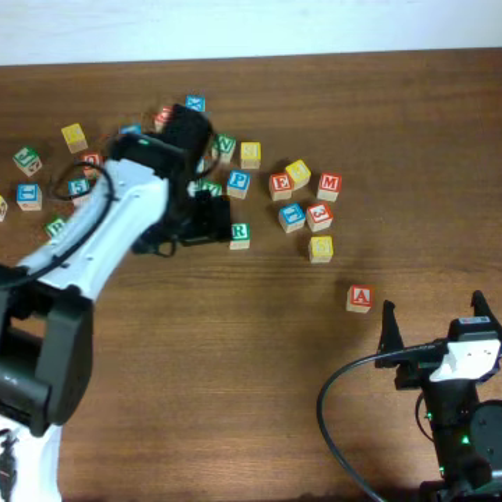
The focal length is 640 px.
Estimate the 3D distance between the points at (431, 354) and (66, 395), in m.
0.41
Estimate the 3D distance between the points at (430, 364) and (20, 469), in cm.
43.9
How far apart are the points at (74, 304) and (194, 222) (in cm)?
33.5
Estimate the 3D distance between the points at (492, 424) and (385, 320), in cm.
19.2
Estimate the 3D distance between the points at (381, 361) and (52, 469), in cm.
38.0
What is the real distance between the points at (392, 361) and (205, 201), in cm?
29.9
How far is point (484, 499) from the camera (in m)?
0.65
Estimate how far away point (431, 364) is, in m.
0.70
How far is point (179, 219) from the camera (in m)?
0.76
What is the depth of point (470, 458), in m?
0.62
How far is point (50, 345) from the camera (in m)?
0.49
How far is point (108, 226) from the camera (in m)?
0.56
